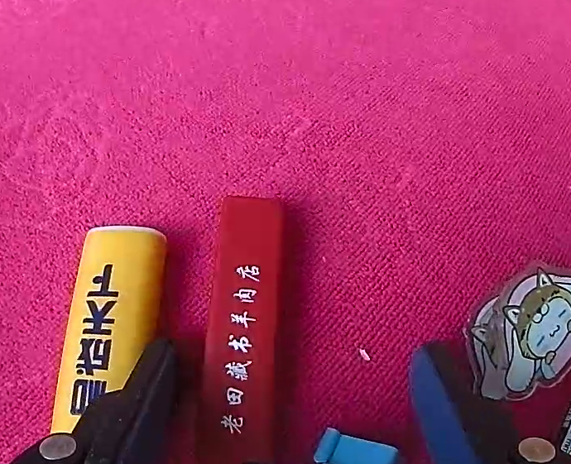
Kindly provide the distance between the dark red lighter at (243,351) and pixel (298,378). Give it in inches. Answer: ~0.7 in.
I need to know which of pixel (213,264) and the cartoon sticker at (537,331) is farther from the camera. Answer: Pixel (213,264).
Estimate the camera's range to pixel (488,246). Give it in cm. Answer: ~14.3 cm.
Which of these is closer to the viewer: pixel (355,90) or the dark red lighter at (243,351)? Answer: The dark red lighter at (243,351).
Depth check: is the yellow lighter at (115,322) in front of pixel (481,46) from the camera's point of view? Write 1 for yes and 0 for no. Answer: 1
